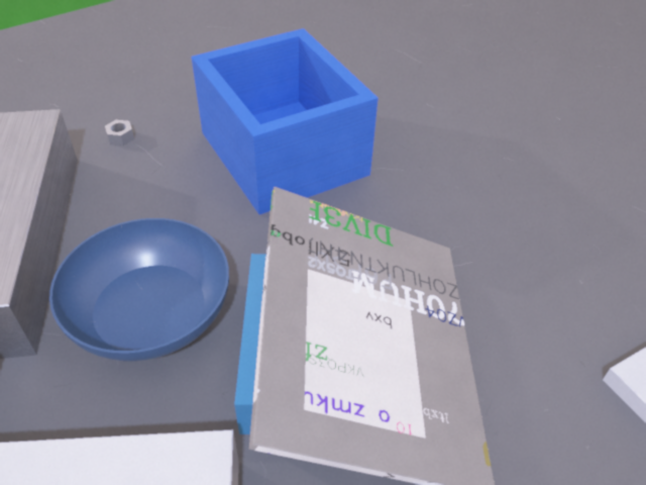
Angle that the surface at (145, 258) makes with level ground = 40°
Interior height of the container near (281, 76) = 5.0 centimeters
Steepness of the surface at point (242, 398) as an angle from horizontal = 0°
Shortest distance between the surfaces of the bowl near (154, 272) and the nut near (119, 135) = 10.5 centimeters
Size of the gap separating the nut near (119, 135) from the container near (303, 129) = 4.5 centimeters
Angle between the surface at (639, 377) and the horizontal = 0°
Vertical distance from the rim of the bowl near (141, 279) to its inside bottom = 2.1 centimeters
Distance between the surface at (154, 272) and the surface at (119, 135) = 12.4 centimeters
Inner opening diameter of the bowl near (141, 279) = 8.1 centimeters
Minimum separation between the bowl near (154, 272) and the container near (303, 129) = 4.8 centimeters
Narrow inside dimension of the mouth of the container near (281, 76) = 6.3 centimeters
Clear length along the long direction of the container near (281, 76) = 7.6 centimeters
